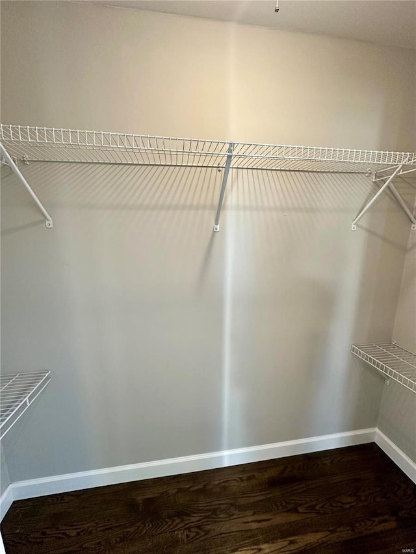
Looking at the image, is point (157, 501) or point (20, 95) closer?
point (20, 95)

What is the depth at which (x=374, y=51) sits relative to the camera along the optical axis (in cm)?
138

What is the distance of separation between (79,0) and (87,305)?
130 cm

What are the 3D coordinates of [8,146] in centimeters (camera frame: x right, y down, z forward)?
(-85, -56, 116)

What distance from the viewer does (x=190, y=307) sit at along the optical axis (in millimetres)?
1469

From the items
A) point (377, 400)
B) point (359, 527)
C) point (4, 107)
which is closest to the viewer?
point (4, 107)

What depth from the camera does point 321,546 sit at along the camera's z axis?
4.30 ft

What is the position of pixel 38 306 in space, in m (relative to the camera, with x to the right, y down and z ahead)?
(-0.82, 0.14, 1.32)

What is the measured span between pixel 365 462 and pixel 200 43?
8.41 feet

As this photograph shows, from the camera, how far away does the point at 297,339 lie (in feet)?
5.37

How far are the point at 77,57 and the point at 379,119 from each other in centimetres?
150

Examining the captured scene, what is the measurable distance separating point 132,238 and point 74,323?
527 mm

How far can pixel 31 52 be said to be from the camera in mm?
1110

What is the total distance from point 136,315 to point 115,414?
59cm

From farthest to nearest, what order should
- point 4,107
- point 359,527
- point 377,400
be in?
point 377,400
point 359,527
point 4,107

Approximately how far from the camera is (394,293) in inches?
66.9

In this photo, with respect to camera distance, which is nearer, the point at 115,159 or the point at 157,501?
the point at 115,159

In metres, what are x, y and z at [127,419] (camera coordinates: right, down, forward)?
(-0.45, 0.81, 1.53)

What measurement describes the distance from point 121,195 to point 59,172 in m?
0.28

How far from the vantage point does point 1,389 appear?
4.16 feet

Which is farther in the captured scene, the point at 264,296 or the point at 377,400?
the point at 377,400

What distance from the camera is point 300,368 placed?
168 cm

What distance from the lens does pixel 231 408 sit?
1.65m
